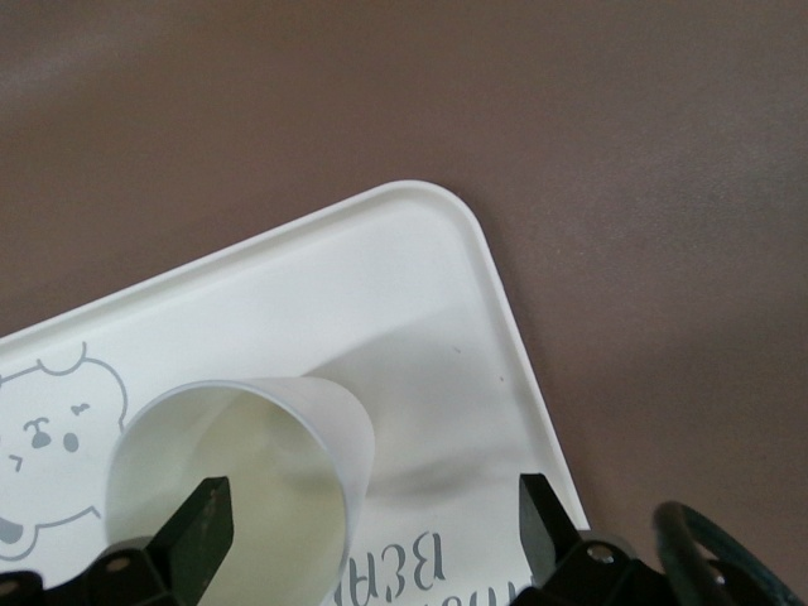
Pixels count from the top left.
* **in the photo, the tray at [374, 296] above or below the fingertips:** above
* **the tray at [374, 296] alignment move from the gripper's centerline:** left by 0.3 cm, up by 5.7 cm
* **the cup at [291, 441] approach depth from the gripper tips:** 5.2 cm
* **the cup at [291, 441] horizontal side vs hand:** left
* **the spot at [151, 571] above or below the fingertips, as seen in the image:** below
